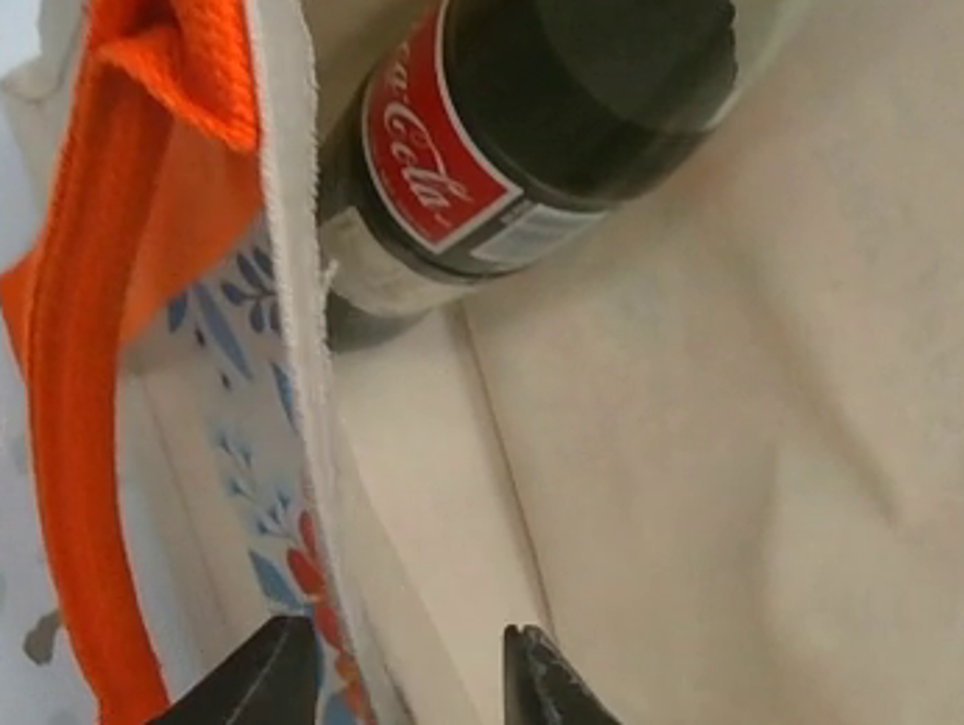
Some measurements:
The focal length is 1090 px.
Operator: What forward advance puts the fingertips level with the cola bottle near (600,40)? Reply in plain English.
Robot: The cola bottle: 0.108 m.
Operator: How much do the fingers need to go left or right to get in line with the cola bottle? Reply in plain English.
Robot: I'd say 0.033 m right.
